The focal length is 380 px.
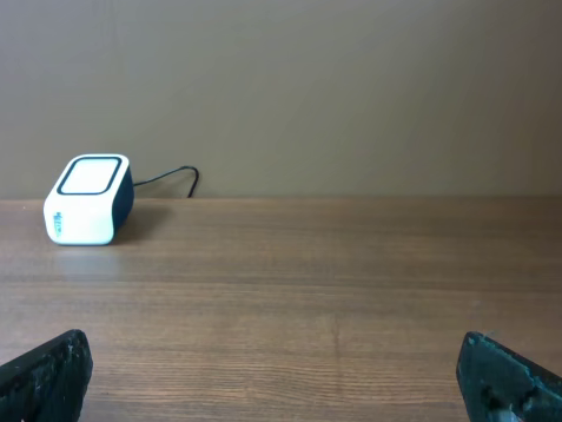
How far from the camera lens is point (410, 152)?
62.1 cm

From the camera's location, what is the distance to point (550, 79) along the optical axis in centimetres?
57.4

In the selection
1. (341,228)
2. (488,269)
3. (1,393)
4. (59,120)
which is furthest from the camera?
(59,120)

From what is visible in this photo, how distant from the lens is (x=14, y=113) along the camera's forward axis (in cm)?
58.7

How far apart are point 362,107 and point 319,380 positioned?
0.42 metres

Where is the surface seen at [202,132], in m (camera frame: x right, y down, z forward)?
(-0.125, -0.124, 0.604)

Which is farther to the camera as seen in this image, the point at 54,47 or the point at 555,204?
the point at 555,204

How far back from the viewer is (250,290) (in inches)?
16.47

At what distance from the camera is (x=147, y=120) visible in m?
0.59

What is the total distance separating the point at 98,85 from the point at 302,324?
46.8 centimetres

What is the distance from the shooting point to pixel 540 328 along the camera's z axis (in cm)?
36.8

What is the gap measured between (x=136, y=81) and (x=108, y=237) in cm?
24.1

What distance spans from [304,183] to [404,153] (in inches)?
6.65

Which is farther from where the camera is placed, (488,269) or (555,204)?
(555,204)

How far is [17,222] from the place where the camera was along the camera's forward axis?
0.56 m

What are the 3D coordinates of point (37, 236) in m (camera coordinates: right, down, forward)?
(-0.340, 0.035, 0.523)

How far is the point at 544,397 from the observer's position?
2.60 inches

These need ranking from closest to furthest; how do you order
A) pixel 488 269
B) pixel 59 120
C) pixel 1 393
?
pixel 1 393
pixel 488 269
pixel 59 120

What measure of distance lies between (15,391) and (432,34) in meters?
0.62

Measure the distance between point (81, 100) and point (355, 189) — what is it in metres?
0.46

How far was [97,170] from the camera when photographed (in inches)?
20.76

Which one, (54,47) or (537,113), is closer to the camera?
(54,47)

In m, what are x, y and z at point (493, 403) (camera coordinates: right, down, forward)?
(0.045, 0.041, 0.082)
